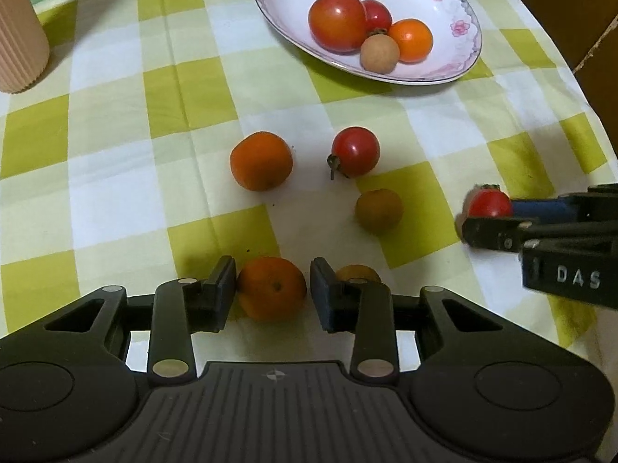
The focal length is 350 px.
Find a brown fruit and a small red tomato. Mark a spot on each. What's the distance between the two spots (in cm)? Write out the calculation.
Brown fruit: pixel (378, 208), depth ≈ 18.0 cm
Small red tomato: pixel (354, 153), depth ≈ 18.9 cm
Difference across the image ≈ 3.2 cm
Depth difference = 18.9 - 18.0 = 0.9 cm
Distance = √(difference across the image² + depth difference²) = √(3.2² + 0.9²) = 3.3 cm
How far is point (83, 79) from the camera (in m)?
0.213
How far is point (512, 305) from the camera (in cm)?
17.8
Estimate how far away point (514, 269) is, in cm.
18.7
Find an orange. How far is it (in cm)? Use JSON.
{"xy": [272, 288], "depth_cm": 14.3}
